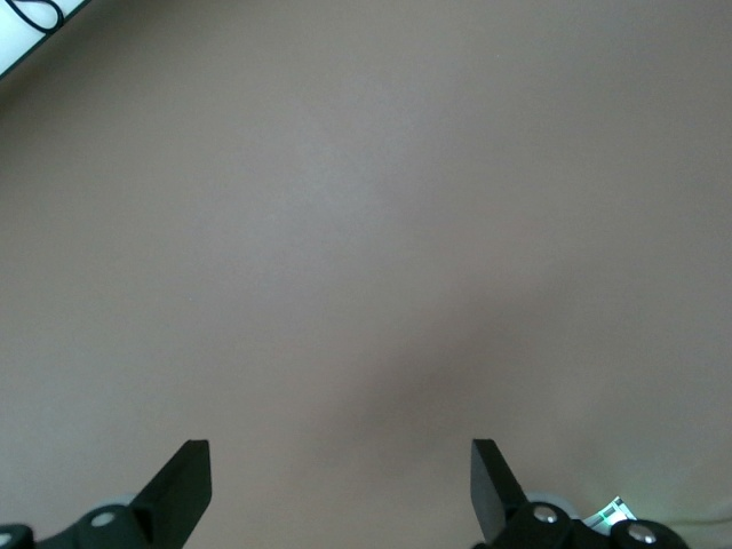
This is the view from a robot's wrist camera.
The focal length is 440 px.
Q: Need depth of point (x=277, y=325) from the camera. Answer in cm. Answer in JSON.
A: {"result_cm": 57.1}
Q: Depth estimate for point (x=637, y=348), please. Answer in cm. Answer in JSON.
A: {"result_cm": 56.9}
Q: Estimate the real-world distance between point (x=570, y=174) and point (x=277, y=325). Answer in cm. Answer in JSON.
A: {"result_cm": 41.6}
Q: Is the gap between the camera and point (x=570, y=174) smaller than 85 centimetres? Answer in JSON.
A: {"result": true}
Q: Tell me if point (x=228, y=292) is nearer to the camera than 100 centimetres. Answer in JSON.
A: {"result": true}
Q: What's the z-distance of point (x=47, y=85) from the camera in cm? Answer in JSON.
A: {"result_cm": 54.7}
Q: How far does point (x=662, y=366) lie from the point of view of this shot in cm? Answer in JSON.
A: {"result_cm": 57.0}
